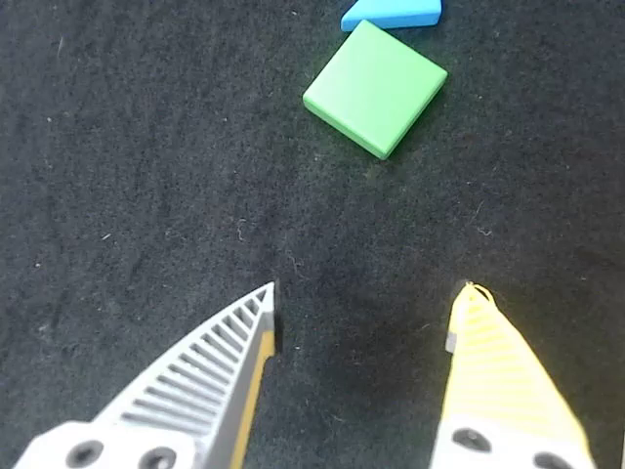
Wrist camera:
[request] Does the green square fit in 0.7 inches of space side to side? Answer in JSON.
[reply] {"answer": false}
